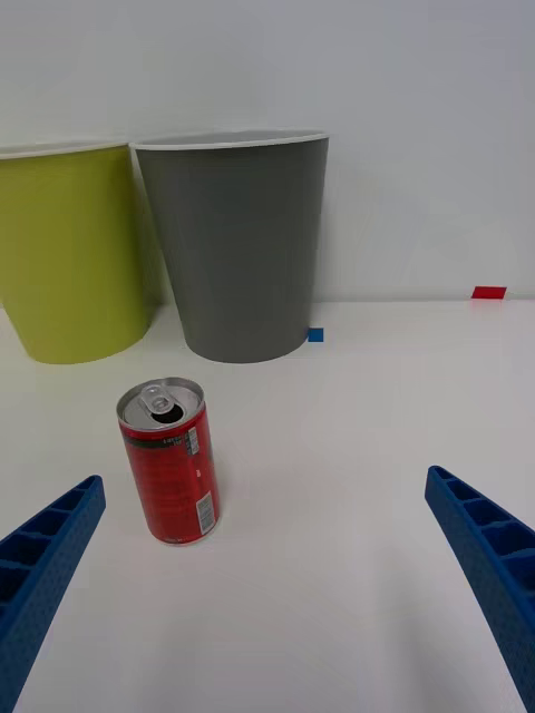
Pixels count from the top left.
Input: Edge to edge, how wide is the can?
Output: Best guess: 5.0 centimetres.
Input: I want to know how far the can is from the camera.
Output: The camera is 25.4 centimetres from the can.
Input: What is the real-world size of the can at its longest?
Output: close to 11.0 centimetres
